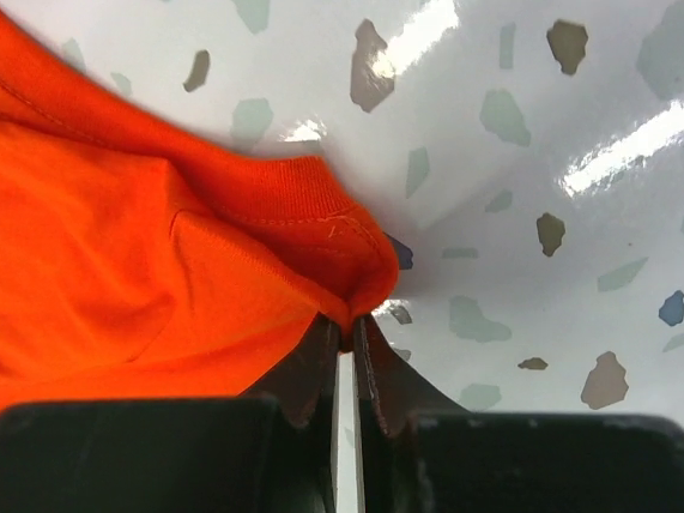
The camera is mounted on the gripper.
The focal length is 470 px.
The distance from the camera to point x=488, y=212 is 0.135 m.
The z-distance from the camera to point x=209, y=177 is 0.154 m.
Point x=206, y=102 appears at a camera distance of 0.146 m.
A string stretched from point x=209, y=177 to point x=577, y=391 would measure 0.138 m.
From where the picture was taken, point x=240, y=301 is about 0.162 m away.
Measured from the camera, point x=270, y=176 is 0.148 m away.
